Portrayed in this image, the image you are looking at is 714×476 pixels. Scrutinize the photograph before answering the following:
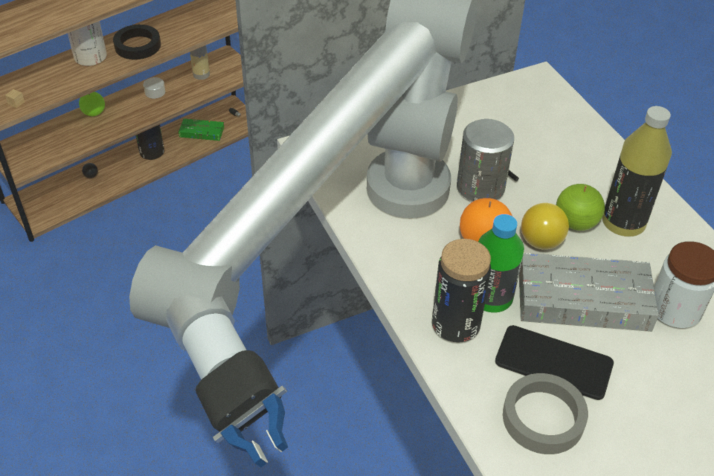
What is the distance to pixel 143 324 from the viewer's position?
2087mm

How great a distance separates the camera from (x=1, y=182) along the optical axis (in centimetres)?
239.2

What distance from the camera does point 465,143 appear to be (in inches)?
52.58

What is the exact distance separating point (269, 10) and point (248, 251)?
0.469 metres

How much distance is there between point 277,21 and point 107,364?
0.923m

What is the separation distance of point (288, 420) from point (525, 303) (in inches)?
33.21

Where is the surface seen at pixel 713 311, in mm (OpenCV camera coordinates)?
(485, 100, 1261)

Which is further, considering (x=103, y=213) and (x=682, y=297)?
(x=103, y=213)

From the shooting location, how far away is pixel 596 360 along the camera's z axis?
46.98 inches

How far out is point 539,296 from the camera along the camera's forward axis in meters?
1.229

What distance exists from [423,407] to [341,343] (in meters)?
0.240

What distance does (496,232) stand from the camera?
1.168m

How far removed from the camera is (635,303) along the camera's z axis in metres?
1.222

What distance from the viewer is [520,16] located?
5.545 ft

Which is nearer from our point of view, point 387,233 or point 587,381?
point 587,381

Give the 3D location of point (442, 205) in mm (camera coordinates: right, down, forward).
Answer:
(128, -48, 1385)

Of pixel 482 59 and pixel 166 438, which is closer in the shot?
pixel 482 59
